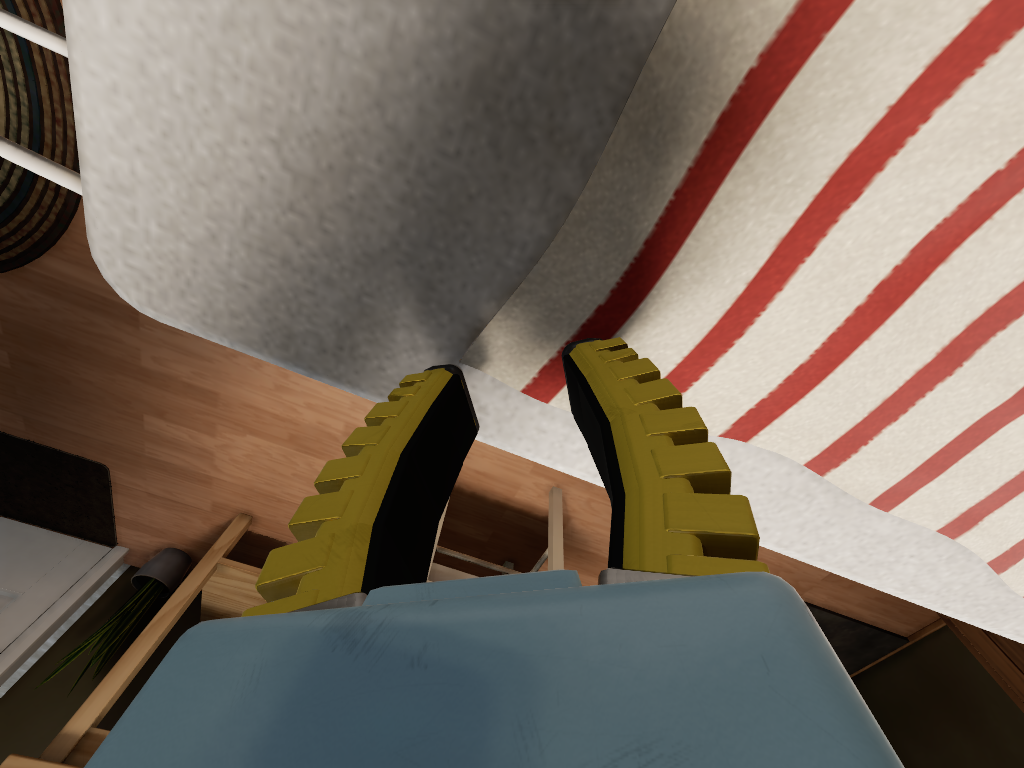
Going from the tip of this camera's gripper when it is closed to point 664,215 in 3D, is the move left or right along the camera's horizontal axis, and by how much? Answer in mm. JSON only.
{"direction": "right", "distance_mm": 52}

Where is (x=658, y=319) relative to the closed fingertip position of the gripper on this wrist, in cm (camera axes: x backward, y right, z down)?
(-2.2, 5.7, -3.0)

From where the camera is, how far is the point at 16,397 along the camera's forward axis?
51.78 inches

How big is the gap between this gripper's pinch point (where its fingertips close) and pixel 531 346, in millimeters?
37

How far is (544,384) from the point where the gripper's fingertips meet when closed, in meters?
0.04

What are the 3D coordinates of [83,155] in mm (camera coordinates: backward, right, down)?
(-146, -155, -82)

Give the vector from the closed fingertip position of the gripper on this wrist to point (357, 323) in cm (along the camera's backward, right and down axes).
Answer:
(-3.1, -6.8, -3.0)

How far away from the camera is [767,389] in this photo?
176 millimetres

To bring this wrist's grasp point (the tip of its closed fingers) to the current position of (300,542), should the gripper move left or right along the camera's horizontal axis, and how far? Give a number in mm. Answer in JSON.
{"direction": "left", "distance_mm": 43}

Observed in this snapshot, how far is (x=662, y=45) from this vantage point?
120 mm

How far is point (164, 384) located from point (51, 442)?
1.888 ft

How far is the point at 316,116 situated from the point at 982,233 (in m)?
0.23

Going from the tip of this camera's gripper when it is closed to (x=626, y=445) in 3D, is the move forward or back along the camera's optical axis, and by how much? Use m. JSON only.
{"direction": "back", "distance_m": 0.056}

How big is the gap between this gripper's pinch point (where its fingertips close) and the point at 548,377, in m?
0.04

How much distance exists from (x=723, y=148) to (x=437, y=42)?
0.317ft

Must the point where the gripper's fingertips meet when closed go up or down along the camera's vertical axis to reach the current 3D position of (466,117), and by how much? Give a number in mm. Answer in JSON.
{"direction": "up", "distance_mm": 92}

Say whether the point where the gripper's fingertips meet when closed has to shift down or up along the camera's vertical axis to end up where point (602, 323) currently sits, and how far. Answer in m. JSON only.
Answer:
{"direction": "up", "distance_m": 0.029}

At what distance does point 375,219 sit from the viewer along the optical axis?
5.91 inches

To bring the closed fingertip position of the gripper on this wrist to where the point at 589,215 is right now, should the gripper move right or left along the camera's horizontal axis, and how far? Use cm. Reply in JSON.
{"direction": "right", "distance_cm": 2.6}

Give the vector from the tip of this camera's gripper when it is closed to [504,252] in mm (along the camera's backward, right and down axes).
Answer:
(-13, -5, -54)
